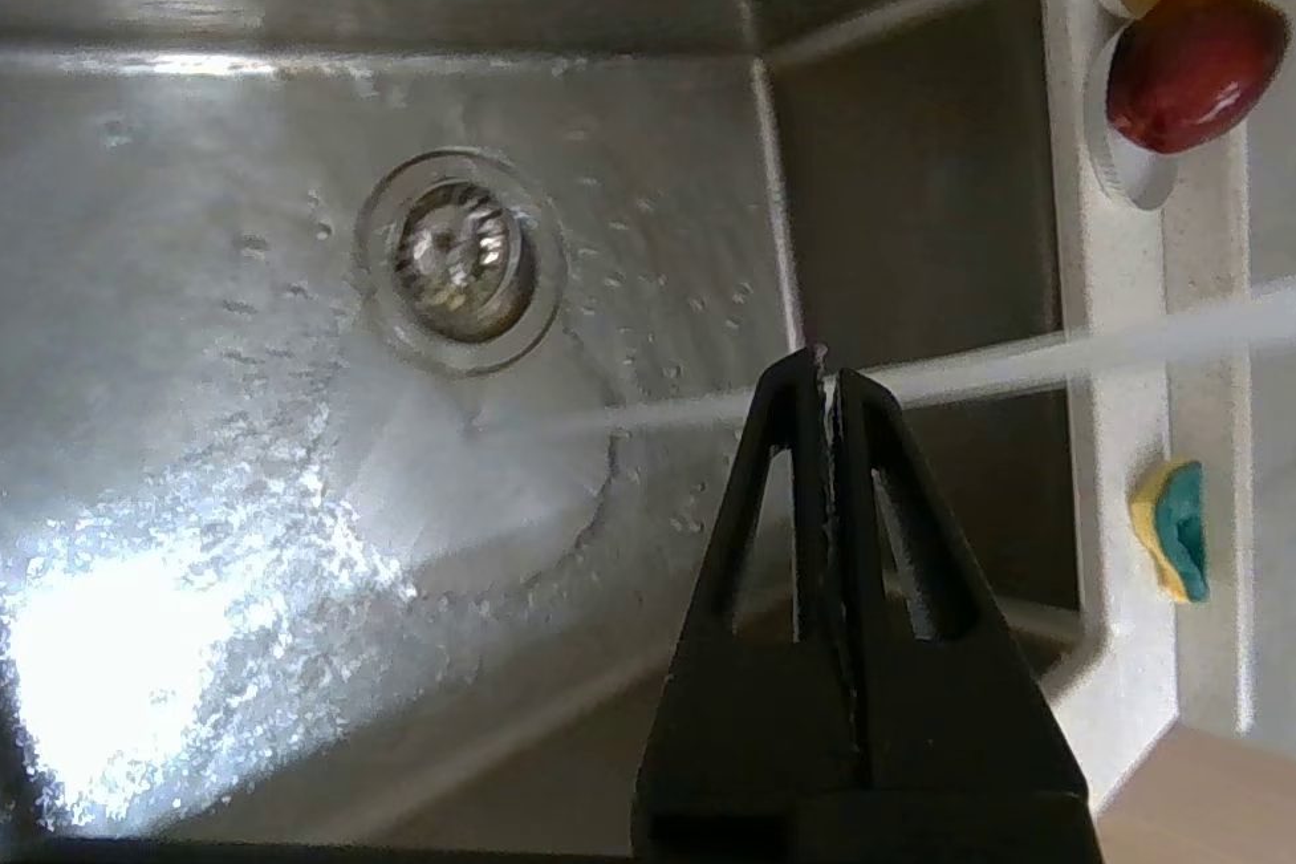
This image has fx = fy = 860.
the basin at (149,331) depth from viewpoint: 355 mm
the sponge at (1178,531) distance from lens: 547 mm
the sponge at (1178,531) estimated length: 92 mm
range the basin at (149,331) to the sponge at (1178,531): 572 mm
